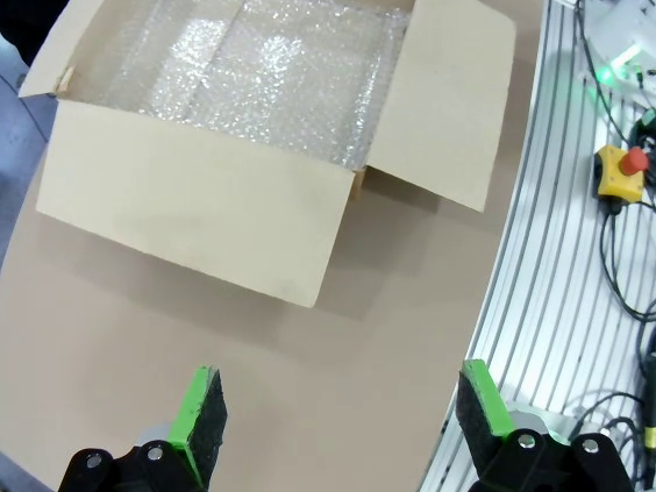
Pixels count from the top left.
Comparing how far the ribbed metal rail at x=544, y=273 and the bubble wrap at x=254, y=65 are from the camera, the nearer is the bubble wrap.
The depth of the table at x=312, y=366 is 43.4 cm.
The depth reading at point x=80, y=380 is 43.3 cm.
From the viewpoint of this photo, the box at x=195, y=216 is 37.7 cm away.
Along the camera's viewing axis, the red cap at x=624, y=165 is 54.7 cm out.
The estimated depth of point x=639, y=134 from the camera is 60.7 cm.
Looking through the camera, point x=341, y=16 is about 48.2 cm away.
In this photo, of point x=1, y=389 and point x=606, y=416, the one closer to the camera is point x=1, y=389.
